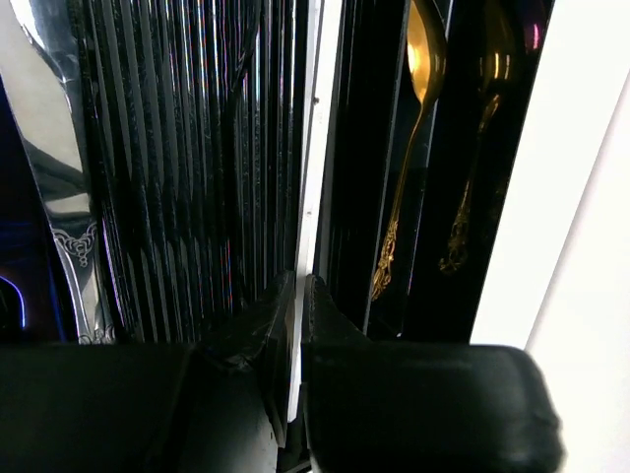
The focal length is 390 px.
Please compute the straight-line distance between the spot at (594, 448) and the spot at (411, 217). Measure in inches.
13.1
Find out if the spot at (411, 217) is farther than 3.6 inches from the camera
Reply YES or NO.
YES
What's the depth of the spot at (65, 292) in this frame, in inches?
5.2
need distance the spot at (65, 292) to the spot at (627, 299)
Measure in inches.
15.9
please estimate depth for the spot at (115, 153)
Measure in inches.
5.0
